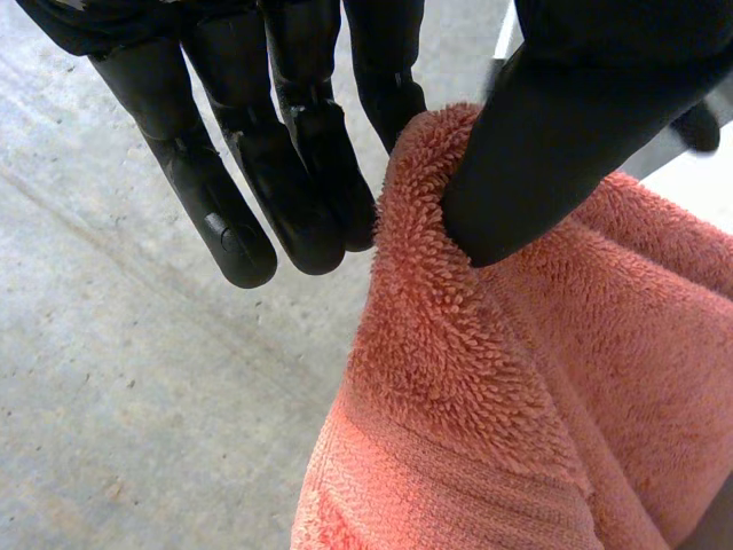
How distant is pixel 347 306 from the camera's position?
2.597 ft

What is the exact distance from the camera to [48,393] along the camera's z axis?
2.029 feet

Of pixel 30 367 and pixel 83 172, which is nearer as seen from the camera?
pixel 30 367

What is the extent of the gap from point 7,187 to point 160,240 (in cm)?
24.1

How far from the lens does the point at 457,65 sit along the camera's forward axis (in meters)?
1.089

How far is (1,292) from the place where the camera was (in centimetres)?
64.5

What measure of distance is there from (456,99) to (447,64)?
0.102m

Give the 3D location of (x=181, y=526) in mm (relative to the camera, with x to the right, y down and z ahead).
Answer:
(-254, 339, 609)

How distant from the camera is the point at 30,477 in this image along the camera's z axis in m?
0.581

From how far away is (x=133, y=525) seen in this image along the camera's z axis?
59.4 centimetres

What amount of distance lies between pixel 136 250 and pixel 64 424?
10.75 inches

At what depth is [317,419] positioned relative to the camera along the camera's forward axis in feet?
2.331

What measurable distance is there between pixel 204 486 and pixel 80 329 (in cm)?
29.3

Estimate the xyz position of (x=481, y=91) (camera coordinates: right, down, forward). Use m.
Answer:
(0.276, -0.454, 1.082)

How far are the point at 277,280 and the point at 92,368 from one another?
303mm

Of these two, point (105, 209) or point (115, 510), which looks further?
point (105, 209)

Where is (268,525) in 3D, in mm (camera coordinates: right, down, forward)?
(-142, 353, 639)

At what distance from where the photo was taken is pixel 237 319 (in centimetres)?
72.9

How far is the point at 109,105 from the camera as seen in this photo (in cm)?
79.5

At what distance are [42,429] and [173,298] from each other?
0.795 ft

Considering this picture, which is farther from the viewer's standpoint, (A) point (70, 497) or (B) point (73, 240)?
(B) point (73, 240)
